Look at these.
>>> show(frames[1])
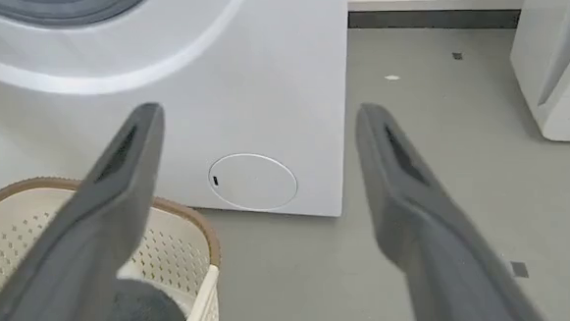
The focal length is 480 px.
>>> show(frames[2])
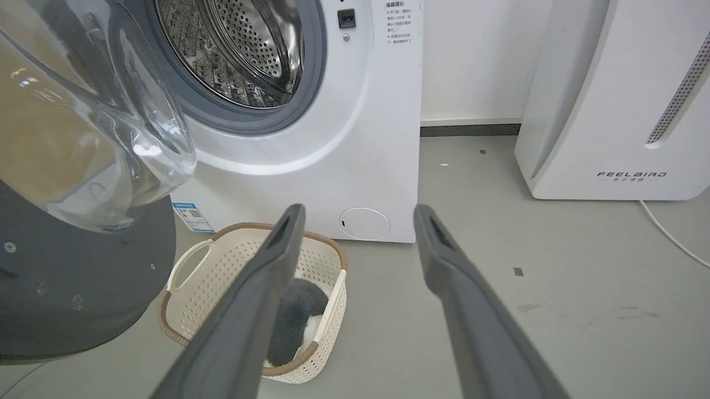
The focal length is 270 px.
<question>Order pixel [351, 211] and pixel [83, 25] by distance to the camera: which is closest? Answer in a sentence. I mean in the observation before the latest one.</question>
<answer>Between pixel [83, 25] and pixel [351, 211], the nearer to the camera turns out to be pixel [83, 25].</answer>
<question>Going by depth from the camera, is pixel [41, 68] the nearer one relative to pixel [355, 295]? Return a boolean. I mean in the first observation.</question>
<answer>True</answer>
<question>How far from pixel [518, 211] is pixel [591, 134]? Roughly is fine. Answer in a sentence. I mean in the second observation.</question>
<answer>The actual distance between pixel [591, 134] and pixel [518, 211] is close to 23 centimeters.</answer>
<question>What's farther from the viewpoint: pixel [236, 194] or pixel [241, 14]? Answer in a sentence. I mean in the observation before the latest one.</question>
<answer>As for pixel [236, 194] and pixel [241, 14], the farther away is pixel [236, 194].</answer>
